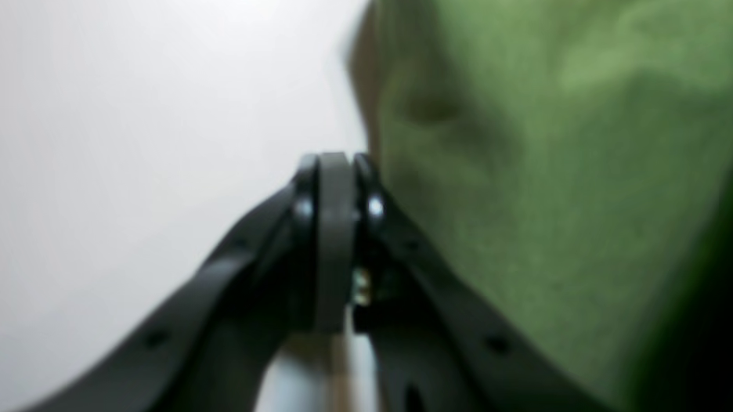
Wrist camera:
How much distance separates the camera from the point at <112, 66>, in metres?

I'd estimate 0.112 m.

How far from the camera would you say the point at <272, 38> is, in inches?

4.8 in.

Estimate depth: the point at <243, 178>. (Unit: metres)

The point at <243, 178> sits about 0.125 m away.

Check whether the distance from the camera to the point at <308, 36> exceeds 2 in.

yes

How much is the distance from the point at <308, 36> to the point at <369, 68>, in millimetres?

That's roughly 21 mm.

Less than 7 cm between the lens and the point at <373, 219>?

no

